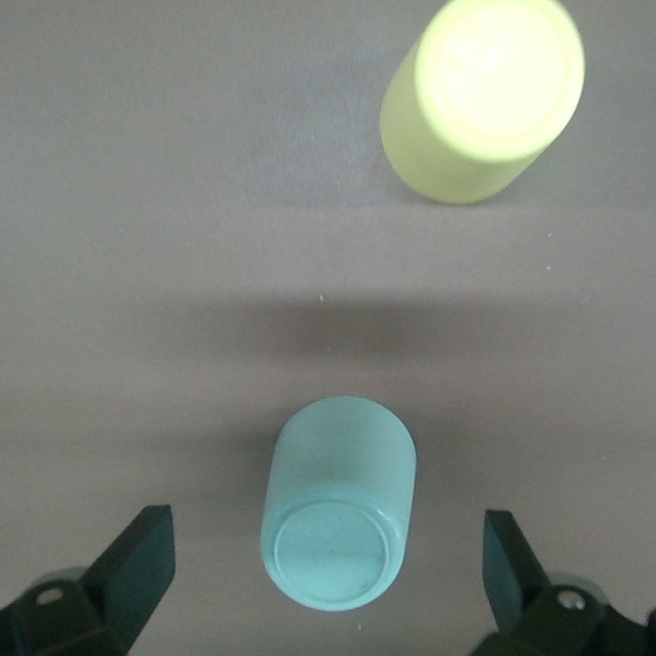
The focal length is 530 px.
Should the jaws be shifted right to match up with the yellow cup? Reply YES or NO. YES.
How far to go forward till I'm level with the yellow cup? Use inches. Approximately 0.9 inches.
